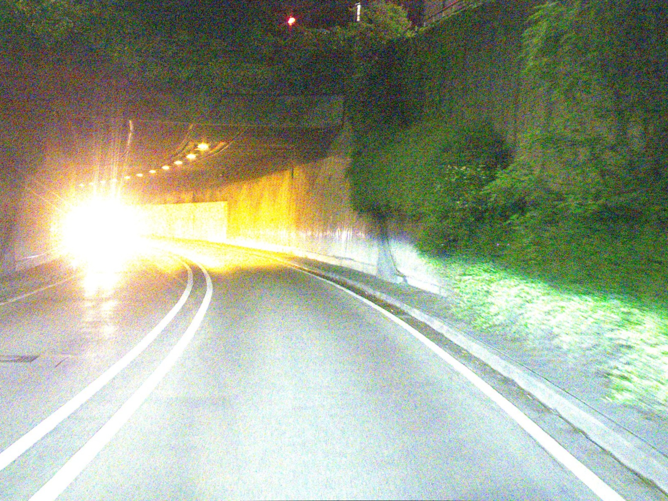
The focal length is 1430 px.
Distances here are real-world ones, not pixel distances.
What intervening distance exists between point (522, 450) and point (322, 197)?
154ft

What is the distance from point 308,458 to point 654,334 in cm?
319

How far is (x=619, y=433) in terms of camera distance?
32.1ft

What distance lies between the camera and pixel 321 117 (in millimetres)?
49144

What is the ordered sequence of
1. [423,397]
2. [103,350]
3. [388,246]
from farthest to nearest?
[388,246] > [103,350] > [423,397]

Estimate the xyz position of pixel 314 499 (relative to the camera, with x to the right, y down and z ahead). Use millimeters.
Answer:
(-108, 1352, 7842)

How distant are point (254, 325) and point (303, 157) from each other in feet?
138

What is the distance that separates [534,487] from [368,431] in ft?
8.00

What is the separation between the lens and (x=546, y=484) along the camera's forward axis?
8.47m

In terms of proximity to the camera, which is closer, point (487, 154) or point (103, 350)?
point (103, 350)

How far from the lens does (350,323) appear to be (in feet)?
72.0

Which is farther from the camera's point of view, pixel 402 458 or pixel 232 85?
pixel 232 85

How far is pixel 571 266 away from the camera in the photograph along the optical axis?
14217mm

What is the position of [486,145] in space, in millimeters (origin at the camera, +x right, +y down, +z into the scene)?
(2761, -1899, 25854)

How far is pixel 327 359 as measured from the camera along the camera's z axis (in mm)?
15975

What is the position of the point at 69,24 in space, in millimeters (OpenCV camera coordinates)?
(-7767, -6598, 42096)

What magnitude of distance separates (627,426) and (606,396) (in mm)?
1854

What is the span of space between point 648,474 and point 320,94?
40.7 meters

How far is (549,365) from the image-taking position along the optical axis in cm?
1454

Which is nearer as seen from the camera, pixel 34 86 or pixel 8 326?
pixel 8 326

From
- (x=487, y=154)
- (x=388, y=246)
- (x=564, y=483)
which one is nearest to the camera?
(x=564, y=483)

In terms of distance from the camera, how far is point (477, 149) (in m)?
25.7

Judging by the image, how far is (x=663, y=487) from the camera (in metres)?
8.10
